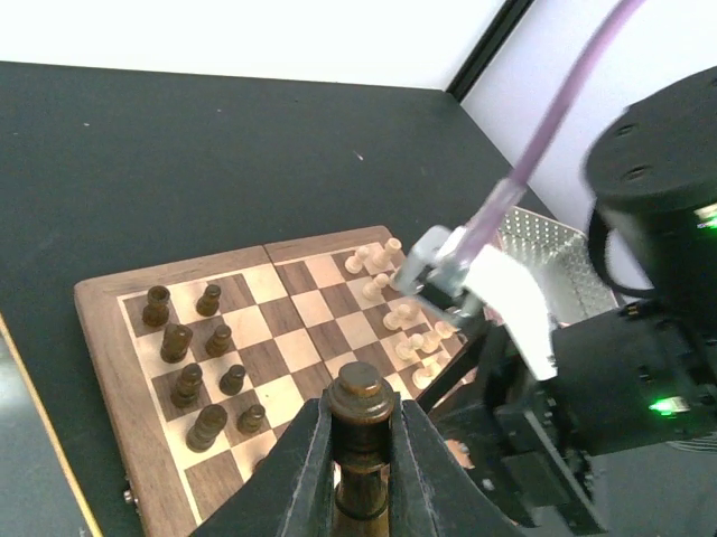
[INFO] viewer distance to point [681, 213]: 11 centimeters
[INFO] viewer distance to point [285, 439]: 7 centimeters
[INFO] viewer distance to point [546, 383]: 18 centimeters
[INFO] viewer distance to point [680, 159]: 12 centimeters
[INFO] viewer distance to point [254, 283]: 35 centimeters
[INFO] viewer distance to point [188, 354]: 30 centimeters
